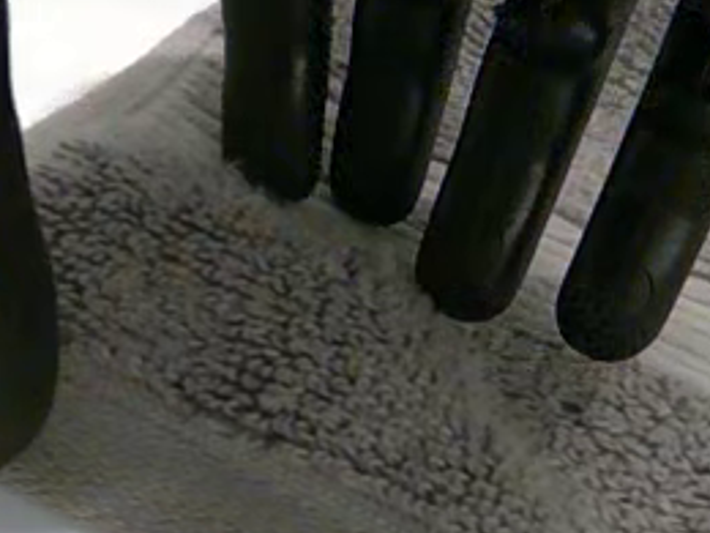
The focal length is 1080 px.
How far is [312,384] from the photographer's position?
5.56 inches

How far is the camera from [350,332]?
148 millimetres

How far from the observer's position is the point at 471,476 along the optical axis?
0.14 meters

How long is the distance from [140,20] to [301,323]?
0.07 metres

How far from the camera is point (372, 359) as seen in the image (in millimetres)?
146

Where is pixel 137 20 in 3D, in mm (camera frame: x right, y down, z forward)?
(-38, -42, 191)

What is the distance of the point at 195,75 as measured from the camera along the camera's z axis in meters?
0.18

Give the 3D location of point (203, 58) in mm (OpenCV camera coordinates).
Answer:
(-25, -33, 179)

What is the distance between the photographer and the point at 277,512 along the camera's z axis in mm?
131

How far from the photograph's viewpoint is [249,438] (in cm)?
13.4

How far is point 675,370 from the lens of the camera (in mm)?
166

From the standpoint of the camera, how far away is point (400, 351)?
14.9cm

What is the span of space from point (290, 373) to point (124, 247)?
0.097 feet

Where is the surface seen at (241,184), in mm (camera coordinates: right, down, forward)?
(-17, -12, 160)
